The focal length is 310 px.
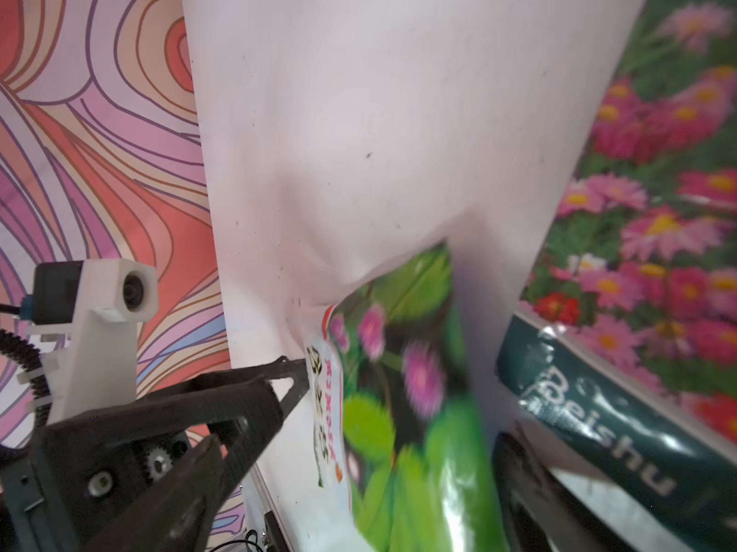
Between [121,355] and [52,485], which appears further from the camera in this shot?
[121,355]

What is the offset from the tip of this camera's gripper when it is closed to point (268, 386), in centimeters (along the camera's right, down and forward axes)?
(-4.2, -0.6, 3.9)

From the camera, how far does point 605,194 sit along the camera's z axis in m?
0.067

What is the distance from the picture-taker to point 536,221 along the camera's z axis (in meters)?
0.080

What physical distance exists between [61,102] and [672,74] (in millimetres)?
565

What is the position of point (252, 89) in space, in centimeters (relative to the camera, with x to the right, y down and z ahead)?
(-8.6, -12.8, 22.5)

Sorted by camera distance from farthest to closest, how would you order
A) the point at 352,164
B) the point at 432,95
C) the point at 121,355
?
1. the point at 121,355
2. the point at 352,164
3. the point at 432,95

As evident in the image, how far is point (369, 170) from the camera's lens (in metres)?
0.130

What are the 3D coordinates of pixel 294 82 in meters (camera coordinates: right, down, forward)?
(-0.042, -0.101, 0.171)

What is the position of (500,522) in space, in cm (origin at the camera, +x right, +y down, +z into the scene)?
(3.7, 6.5, 8.8)

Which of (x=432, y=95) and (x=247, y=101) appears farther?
(x=247, y=101)

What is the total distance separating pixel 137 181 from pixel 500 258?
0.515 meters

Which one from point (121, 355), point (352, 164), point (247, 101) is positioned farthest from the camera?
point (247, 101)

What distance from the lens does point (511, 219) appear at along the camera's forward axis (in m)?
0.085

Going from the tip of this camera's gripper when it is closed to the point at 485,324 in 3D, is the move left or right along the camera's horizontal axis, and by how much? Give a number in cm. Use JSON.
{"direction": "right", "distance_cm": 3.8}

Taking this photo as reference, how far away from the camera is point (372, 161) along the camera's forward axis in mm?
127

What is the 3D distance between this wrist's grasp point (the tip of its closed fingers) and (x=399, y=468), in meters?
0.018

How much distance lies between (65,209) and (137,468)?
44.1cm

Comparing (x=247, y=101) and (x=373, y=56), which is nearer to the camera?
(x=373, y=56)

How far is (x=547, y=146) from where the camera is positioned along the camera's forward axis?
2.96 inches

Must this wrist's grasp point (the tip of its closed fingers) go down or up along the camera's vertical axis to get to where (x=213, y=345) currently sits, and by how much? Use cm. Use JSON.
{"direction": "down", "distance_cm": 6.2}

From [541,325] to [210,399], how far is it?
12.4cm

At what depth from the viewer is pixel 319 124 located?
0.156m

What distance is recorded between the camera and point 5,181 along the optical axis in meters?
0.360

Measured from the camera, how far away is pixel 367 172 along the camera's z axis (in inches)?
5.13

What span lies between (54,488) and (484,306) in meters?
0.156

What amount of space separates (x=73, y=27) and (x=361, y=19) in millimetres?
475
